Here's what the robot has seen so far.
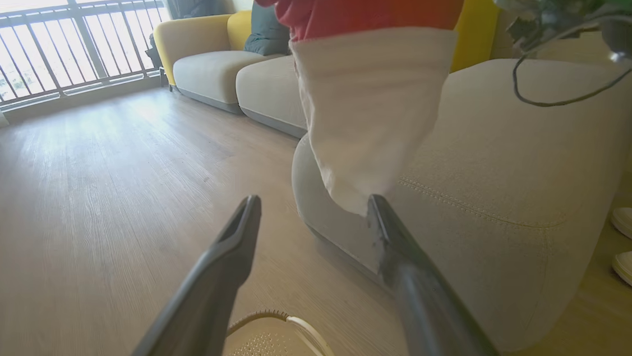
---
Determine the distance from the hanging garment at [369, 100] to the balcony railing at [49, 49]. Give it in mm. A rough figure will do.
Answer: 3664 mm
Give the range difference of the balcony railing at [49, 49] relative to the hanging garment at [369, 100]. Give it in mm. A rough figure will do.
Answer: 2346 mm
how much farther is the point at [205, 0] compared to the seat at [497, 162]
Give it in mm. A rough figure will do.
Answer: 2433 mm
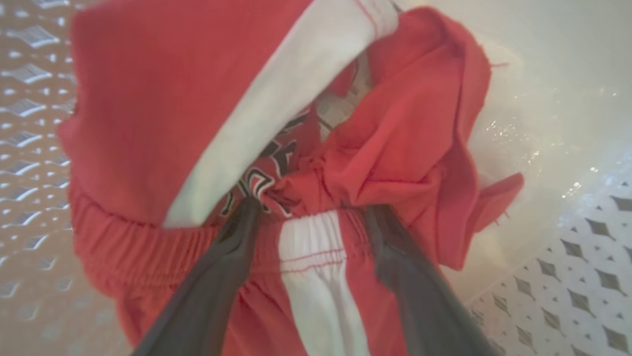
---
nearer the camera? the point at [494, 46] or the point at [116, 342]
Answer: the point at [494, 46]
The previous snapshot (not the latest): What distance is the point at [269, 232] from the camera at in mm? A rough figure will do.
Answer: 881 mm
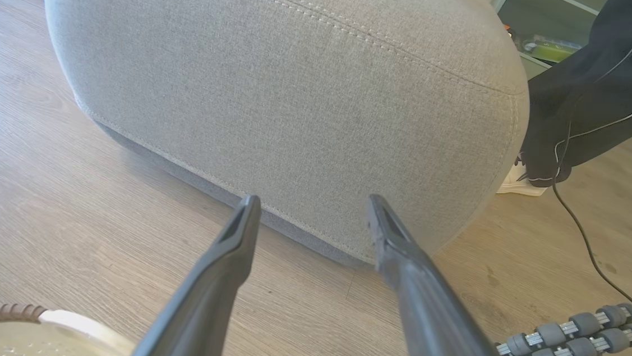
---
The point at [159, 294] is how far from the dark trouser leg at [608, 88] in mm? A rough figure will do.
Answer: 858 mm
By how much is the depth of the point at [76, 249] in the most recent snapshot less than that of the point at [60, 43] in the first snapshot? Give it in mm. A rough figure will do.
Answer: 2160 mm
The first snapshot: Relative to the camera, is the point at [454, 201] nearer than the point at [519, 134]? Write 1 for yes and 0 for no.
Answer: 1
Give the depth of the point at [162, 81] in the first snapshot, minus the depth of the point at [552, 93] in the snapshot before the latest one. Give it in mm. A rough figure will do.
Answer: 2942 mm
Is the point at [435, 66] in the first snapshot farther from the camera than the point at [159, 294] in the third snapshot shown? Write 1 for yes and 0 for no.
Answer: 0
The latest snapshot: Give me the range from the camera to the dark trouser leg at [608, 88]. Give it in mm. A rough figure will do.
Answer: 497 mm
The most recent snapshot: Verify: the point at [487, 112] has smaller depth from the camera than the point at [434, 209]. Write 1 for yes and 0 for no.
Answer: 1
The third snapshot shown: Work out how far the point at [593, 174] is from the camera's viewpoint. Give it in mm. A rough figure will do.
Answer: 951 mm
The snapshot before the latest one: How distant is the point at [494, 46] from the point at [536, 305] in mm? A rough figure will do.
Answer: 109 mm
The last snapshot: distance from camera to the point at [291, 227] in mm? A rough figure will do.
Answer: 362 mm
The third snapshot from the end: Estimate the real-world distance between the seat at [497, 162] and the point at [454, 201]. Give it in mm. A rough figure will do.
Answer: 102 mm
